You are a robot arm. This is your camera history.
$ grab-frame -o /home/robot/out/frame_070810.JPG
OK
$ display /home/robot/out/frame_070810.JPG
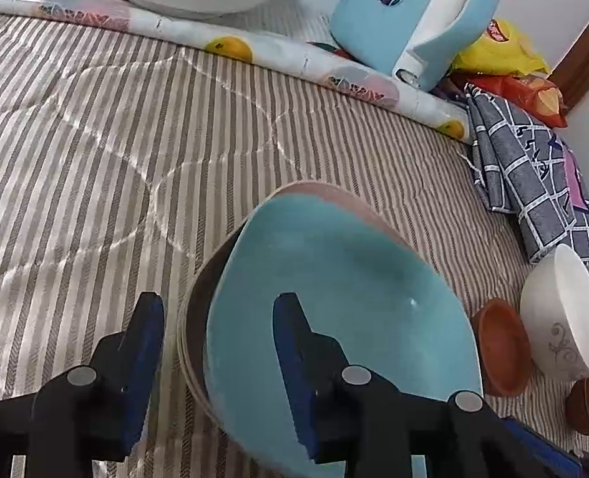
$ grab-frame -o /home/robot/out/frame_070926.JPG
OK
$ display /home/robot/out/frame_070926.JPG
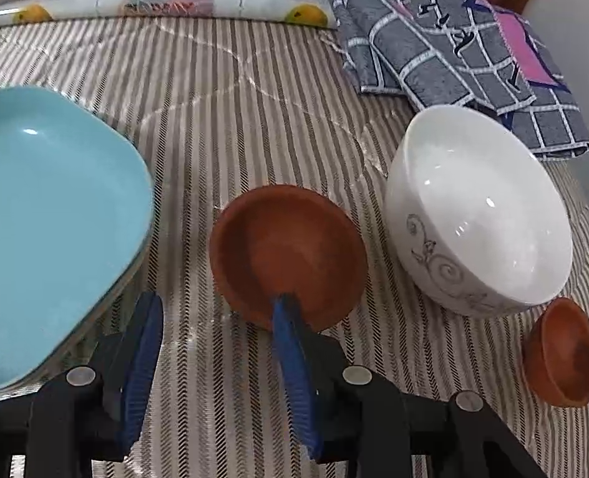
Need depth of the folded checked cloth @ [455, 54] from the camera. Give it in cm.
about 28.7 cm
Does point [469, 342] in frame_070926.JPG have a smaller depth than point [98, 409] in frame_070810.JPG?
nope
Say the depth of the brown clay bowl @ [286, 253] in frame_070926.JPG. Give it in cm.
about 18.9 cm
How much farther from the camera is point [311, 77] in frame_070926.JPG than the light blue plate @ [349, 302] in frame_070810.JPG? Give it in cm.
8.2 cm
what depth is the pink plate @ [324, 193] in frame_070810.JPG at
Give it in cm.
about 18.6 cm
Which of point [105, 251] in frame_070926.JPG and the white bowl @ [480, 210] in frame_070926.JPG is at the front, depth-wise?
point [105, 251] in frame_070926.JPG
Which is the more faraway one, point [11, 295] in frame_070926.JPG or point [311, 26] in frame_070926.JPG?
point [311, 26] in frame_070926.JPG
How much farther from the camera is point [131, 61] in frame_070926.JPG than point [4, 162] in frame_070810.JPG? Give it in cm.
8.3 cm
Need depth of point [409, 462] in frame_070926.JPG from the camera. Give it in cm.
about 6.0 cm
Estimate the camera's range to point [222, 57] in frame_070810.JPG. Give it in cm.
about 28.3 cm
